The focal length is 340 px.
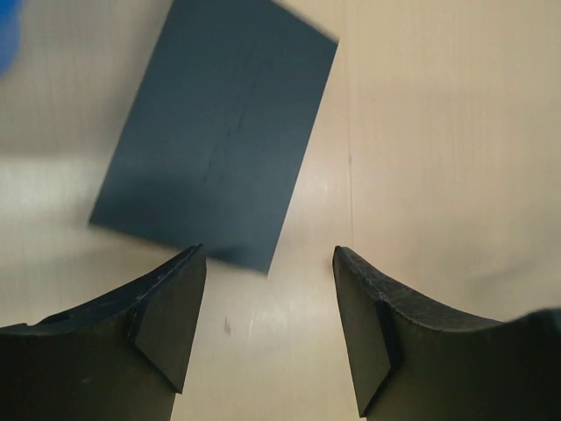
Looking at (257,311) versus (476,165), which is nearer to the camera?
(257,311)

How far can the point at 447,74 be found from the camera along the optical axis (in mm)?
298

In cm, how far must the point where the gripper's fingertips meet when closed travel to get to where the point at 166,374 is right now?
6.1

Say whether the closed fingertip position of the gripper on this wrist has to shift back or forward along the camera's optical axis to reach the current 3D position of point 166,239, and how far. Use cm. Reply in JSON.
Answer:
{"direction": "forward", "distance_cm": 2.8}

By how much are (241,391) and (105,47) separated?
22.0cm

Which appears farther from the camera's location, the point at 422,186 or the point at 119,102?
the point at 422,186

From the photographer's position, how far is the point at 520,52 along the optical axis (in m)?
0.342

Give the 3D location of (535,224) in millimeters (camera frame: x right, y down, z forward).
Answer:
(264, 9, 356)

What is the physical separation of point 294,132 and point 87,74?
11.8 cm

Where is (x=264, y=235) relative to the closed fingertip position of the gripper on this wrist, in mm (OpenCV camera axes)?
(-5, -5, 51)

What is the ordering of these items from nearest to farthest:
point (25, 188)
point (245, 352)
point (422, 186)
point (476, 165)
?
1. point (25, 188)
2. point (245, 352)
3. point (422, 186)
4. point (476, 165)

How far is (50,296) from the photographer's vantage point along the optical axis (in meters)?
0.176

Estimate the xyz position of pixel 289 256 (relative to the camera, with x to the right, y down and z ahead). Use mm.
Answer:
(5, 28, 235)

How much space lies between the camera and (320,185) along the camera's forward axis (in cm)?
24.5

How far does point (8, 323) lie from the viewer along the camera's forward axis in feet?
0.555

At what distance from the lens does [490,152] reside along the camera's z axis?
32.4 cm

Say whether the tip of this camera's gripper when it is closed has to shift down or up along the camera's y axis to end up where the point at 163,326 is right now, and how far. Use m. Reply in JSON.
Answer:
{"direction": "down", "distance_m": 0.020}

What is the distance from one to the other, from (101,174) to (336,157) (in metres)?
0.154

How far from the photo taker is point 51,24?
17.5 cm

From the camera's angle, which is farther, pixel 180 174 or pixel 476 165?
pixel 476 165

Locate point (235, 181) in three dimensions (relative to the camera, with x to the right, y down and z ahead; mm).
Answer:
(-27, -19, 192)

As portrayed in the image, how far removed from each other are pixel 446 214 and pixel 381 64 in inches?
5.46

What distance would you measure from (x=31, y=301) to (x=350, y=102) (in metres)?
0.234

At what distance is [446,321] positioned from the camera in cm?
6.8

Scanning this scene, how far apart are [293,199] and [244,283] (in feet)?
0.213

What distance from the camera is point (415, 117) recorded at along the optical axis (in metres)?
0.283

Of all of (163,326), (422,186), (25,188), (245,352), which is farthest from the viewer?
(422,186)
